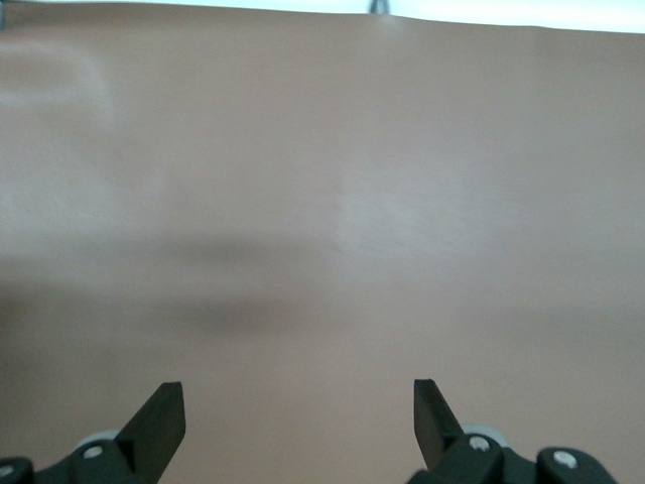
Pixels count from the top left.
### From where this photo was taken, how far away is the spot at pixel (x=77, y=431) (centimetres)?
48.6 centimeters.

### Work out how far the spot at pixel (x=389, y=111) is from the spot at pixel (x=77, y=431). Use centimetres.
55.8 centimeters.

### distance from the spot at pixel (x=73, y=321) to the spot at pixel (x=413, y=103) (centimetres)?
50.0 centimeters.

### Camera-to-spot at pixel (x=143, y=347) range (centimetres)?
48.4 centimeters.

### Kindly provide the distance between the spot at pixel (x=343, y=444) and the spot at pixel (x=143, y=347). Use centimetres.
28.1 centimeters.

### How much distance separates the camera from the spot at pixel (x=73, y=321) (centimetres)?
47.9 centimeters.

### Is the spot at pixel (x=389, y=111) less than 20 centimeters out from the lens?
No.

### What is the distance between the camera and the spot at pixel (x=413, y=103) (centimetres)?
48.0 centimeters.

